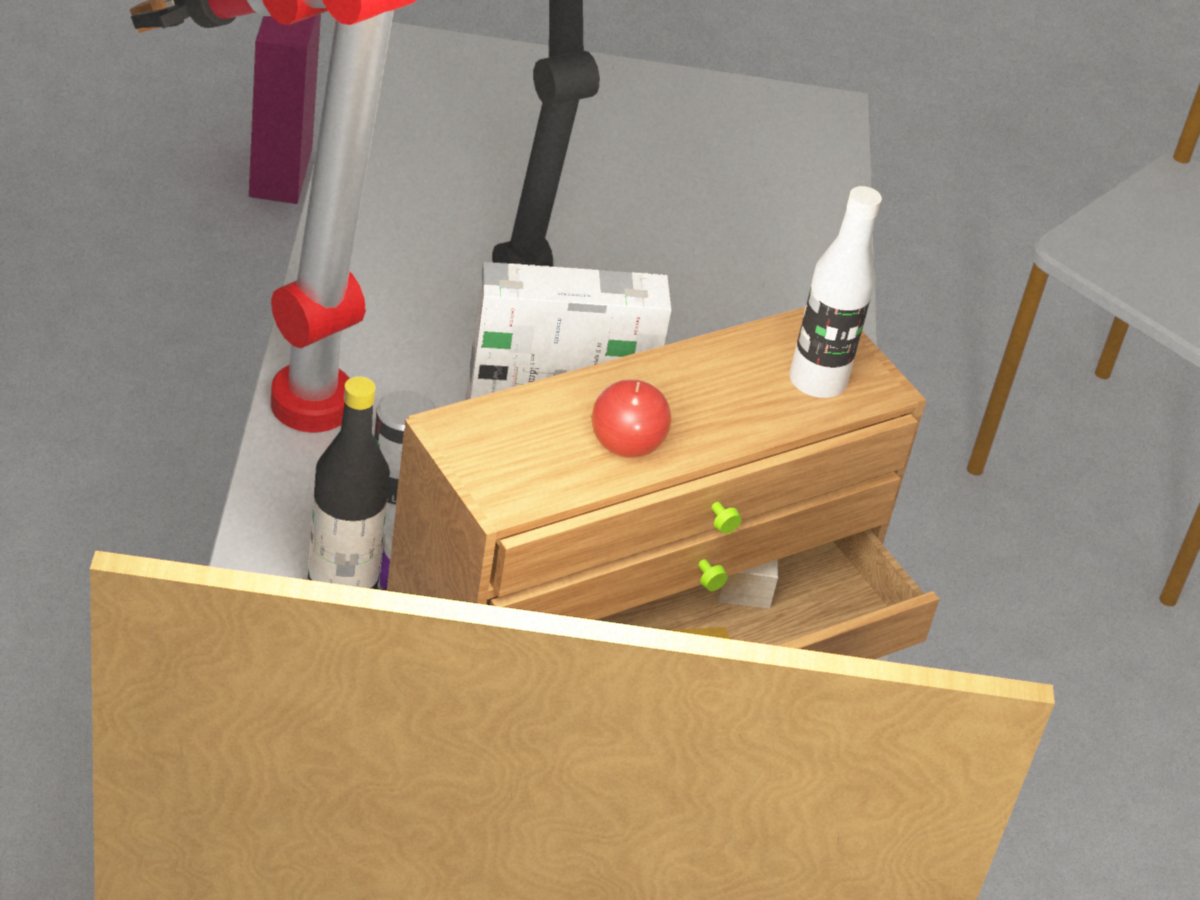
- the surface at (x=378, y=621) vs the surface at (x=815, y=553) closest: the surface at (x=378, y=621)
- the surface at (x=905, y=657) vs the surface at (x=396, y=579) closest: the surface at (x=396, y=579)
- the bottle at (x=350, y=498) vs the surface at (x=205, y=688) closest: the surface at (x=205, y=688)
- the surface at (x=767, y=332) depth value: 2.47 metres
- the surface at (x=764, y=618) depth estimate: 2.50 metres
